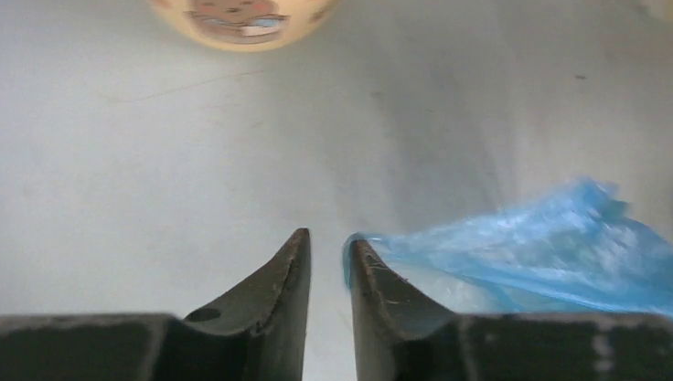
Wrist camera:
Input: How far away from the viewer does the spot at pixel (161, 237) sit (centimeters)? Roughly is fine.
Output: 35
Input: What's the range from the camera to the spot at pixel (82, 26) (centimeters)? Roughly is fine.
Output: 35
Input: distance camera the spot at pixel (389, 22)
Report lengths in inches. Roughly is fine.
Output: 16
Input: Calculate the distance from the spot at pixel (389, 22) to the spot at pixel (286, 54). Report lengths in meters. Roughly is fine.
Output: 0.11
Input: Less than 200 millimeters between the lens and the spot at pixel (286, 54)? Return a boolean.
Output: false
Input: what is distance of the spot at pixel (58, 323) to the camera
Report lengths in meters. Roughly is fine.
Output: 0.03
